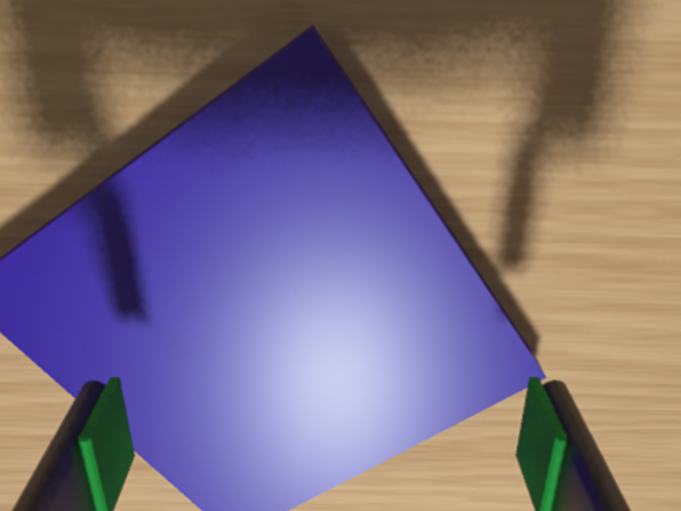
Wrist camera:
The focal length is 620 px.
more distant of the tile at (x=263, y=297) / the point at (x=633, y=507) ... the point at (x=633, y=507)
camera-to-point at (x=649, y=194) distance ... 5 inches
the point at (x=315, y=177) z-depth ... 5 inches
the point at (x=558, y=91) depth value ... 5 inches
